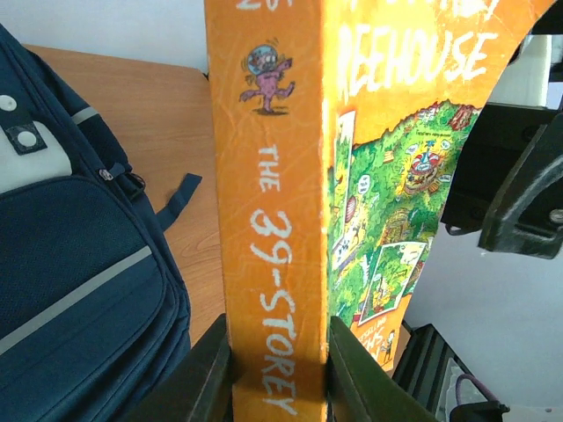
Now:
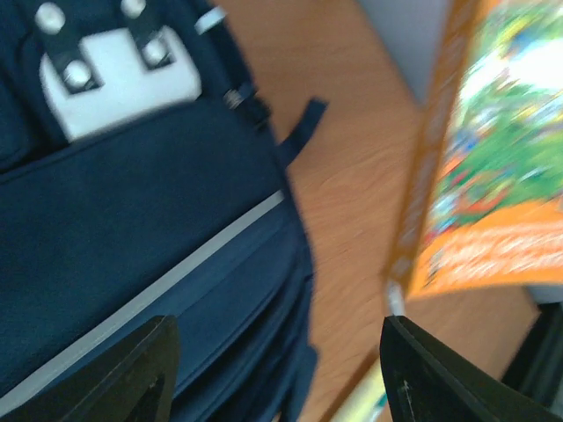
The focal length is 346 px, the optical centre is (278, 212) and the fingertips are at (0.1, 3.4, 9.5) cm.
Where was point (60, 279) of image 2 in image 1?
out of view
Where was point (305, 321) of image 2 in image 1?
[175, 353]
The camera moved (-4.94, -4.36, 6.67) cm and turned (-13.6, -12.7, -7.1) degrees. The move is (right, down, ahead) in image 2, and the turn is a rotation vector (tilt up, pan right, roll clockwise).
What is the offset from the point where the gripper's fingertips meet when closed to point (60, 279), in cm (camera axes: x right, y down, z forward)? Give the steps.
Same point in image 1: out of view, so can't triangulate
Depth by eye ≈ 17.7 cm
Right of the camera ≈ -11.3 cm
Down from the camera ≈ 3.4 cm
Offset = (right, down, depth) - fingertips = (-11.3, 3.4, 17.7) - (0.1, 3.4, 9.5) = (-11.4, 0.0, 8.2) cm
If I closed now, would that point be between the fingertips? no
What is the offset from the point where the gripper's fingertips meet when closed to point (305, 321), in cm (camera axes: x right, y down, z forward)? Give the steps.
Same point in image 1: (175, 353)
Lens distortion: small
Corrected for the turn = (175, 353) rotated by (13.6, 12.7, 7.1) degrees = (248, 253)
Shift in y = 253 - 321 = -68 px
Pixels from centre = 253 - 212 = 41 px
Depth = (focal length * move down - pixels from centre * move ahead) / shift = (346 * (-4.36) - 41 * 6.67) / (-68) = (-1508.56 - 273.47) / (-68) = -1782.03 / (-68) = 26.2 cm
Right of the camera = (x - centre x) * depth / focal length = (305 - 278) * 26.2 / 346 = 2.0 cm
Down from the camera = (y - centre y) * depth / focal length = (321 - 212) * 26.2 / 346 = 8.3 cm
Offset = (right, down, depth) - fingertips = (2.0, 8.3, 26.2) - (0.1, 3.4, 9.5) = (1.9, 4.9, 16.7) cm
If I closed now, would that point be between the fingertips? no
